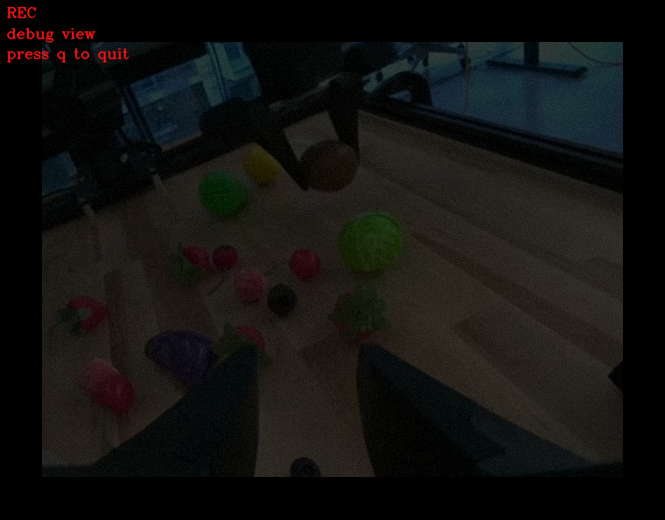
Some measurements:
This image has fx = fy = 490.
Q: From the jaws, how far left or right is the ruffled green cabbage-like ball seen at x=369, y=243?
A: right 6.3 cm
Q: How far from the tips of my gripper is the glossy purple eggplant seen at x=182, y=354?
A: roughly 23.5 cm
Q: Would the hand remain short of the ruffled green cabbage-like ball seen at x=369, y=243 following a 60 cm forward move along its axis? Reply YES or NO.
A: NO
